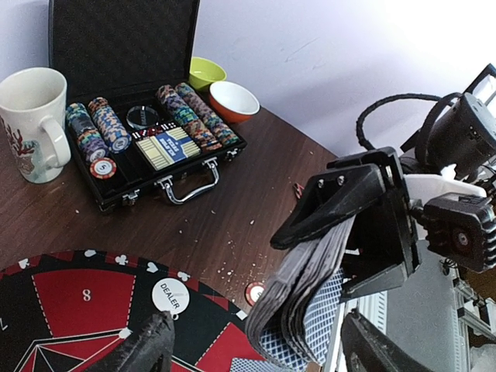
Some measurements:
From the tips of the fingers, how far is it to the cream mug near column 42, row 127 in cm?
roughly 29.3 centimetres
